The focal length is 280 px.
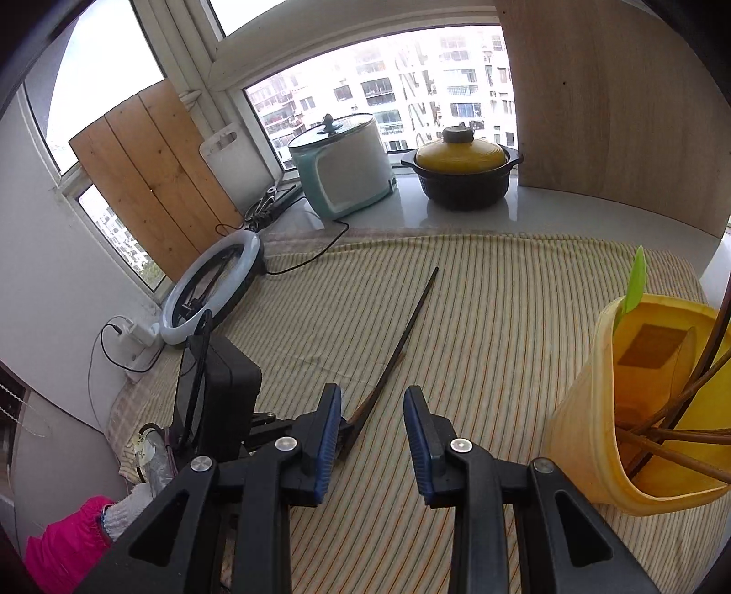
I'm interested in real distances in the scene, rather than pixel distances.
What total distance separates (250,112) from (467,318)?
0.711 meters

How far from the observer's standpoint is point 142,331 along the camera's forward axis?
382 millimetres

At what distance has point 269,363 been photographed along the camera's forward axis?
32.8 cm

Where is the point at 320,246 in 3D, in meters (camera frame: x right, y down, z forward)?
(-0.077, -0.114, 0.444)

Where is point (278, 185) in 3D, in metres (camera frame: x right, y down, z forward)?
(-0.240, -0.356, 0.675)

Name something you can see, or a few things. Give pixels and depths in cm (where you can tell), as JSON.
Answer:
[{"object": "ring light", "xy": [210, 288]}, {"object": "wooden board", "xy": [608, 105]}, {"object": "teal cooker", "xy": [343, 169], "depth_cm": 40.9}, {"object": "green spoon", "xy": [635, 279]}, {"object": "tub", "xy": [590, 411], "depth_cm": 9.0}]

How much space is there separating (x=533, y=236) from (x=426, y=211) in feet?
0.591

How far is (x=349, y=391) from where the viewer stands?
0.278 metres

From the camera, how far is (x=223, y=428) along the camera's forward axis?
0.123 meters

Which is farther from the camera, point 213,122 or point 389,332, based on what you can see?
point 213,122

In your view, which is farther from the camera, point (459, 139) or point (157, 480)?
point (459, 139)

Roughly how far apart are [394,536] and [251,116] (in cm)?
84.9

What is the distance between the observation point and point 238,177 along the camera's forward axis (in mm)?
588

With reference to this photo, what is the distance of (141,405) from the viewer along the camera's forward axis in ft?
1.160

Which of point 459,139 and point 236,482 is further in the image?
point 459,139

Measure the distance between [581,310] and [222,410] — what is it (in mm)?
338

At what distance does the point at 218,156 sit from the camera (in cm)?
51.8

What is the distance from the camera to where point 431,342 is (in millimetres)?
284
